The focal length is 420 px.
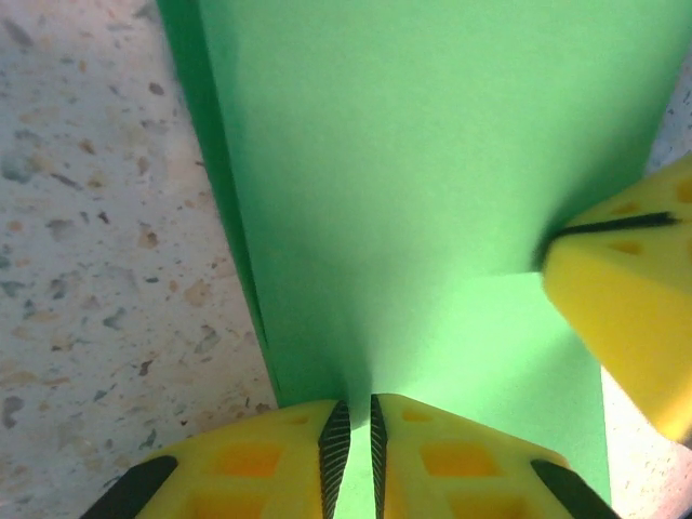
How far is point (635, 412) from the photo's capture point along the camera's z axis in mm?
186

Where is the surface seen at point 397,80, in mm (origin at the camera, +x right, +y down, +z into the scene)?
(9, -30, 70)

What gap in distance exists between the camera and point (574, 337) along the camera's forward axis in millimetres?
126

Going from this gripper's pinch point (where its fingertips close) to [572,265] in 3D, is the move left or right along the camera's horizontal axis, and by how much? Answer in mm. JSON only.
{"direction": "right", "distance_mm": 45}

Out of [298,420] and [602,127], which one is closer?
[298,420]

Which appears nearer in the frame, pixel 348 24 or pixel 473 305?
pixel 348 24

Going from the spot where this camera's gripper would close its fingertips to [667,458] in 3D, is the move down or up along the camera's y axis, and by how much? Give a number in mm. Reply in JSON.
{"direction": "down", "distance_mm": 81}

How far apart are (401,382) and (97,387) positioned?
6.1 cm

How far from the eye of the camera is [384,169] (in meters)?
0.07

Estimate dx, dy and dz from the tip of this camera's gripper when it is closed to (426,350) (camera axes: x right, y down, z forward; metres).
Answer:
(0.017, -0.013, 0.004)

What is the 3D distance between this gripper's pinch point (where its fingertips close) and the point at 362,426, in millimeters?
6

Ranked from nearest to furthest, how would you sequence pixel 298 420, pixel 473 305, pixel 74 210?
pixel 74 210
pixel 298 420
pixel 473 305

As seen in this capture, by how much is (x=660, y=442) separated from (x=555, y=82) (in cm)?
22.5

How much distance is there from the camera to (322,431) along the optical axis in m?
0.07

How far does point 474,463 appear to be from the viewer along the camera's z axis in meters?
0.07

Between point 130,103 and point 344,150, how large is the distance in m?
0.03

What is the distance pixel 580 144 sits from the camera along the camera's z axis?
9.8 cm

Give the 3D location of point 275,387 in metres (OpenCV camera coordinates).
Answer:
(-0.013, 0.024, 0.080)

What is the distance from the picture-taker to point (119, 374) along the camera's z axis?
6.4cm

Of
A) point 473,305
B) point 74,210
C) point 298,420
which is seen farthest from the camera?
point 473,305

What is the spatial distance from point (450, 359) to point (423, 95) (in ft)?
0.20

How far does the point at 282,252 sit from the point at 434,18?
0.150ft

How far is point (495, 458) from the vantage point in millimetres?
63

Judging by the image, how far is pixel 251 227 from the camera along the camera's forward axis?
0.07 metres

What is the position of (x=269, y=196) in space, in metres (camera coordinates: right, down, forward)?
(-0.012, -0.010, 0.066)

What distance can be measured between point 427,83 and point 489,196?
1.14 inches
